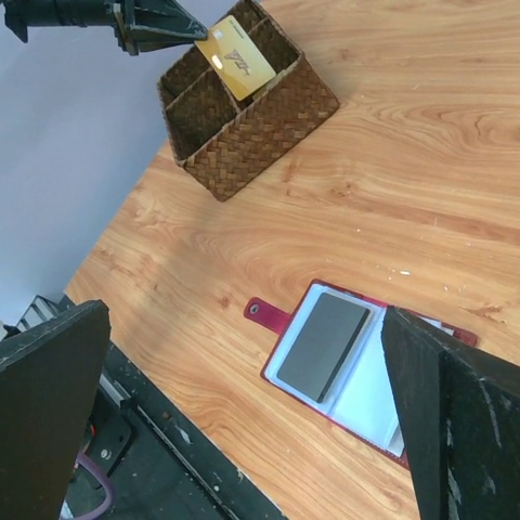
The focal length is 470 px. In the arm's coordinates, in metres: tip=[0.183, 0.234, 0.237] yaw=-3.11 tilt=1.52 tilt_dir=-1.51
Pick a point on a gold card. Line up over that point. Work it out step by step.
Gold card: at (242, 67)
Where the gripper would land: (457, 455)
Error right in the picture: about -0.106 m
Error up in the picture: about 0.401 m
Picture right, in the arm's axes = (cos(yaw), sin(yaw)) = (cos(-3.11), sin(-3.11)) = (-1.000, -0.032)
Picture up, in the arm's axes = (-sin(yaw), cos(yaw)) = (0.032, -1.000)
Move = error right * picture right + error up * picture up = -0.106 * (-1.000, -0.032) + 0.401 * (0.032, -1.000) = (0.119, -0.398) m
Goal = tip + move = (0.183, 0.234) + (0.119, -0.398) = (0.302, -0.164) m
Length of the move = sqrt(0.119^2 + (-0.398)^2) = 0.415 m
Lined up to begin with (within 0.02 m)? 0.415 >= 0.02, so no
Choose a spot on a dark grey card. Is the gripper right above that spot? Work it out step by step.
Dark grey card: at (338, 316)
Where the gripper would land: (457, 455)
Error right in the picture: about -0.068 m
Error up in the picture: about 0.118 m
Picture right, in the arm's axes = (cos(yaw), sin(yaw)) = (cos(-3.11), sin(-3.11)) = (-1.000, -0.032)
Picture up, in the arm's axes = (-sin(yaw), cos(yaw)) = (0.032, -1.000)
Move = error right * picture right + error up * picture up = -0.068 * (-1.000, -0.032) + 0.118 * (0.032, -1.000) = (0.072, -0.116) m
Goal = tip + move = (0.183, 0.234) + (0.072, -0.116) = (0.255, 0.118) m
Length of the move = sqrt(0.072^2 + (-0.116)^2) = 0.137 m
Lined up (within 0.02 m)? 0.137 >= 0.02, so no
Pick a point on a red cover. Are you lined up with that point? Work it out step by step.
Red cover: at (261, 313)
Where the gripper would land: (457, 455)
Error right in the picture: about -0.138 m
Error up in the picture: about 0.137 m
Picture right, in the arm's axes = (cos(yaw), sin(yaw)) = (cos(-3.11), sin(-3.11)) = (-1.000, -0.032)
Picture up, in the arm's axes = (-sin(yaw), cos(yaw)) = (0.032, -1.000)
Move = error right * picture right + error up * picture up = -0.138 * (-1.000, -0.032) + 0.137 * (0.032, -1.000) = (0.142, -0.133) m
Goal = tip + move = (0.183, 0.234) + (0.142, -0.133) = (0.325, 0.101) m
Length of the move = sqrt(0.142^2 + (-0.133)^2) = 0.195 m
Lined up (within 0.02 m)? 0.195 >= 0.02, so no
